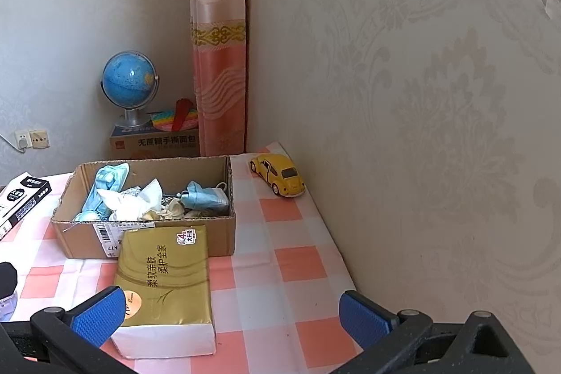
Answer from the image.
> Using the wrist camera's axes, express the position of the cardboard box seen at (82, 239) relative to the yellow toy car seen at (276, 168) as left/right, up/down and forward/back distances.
Left: 9.9 inches, then down: 4.0 inches, then back: 5.2 inches
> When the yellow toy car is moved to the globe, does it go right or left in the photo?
Left
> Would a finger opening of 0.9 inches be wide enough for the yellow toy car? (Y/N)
N
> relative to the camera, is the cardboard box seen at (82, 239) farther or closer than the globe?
Closer
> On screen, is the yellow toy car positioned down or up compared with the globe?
Down
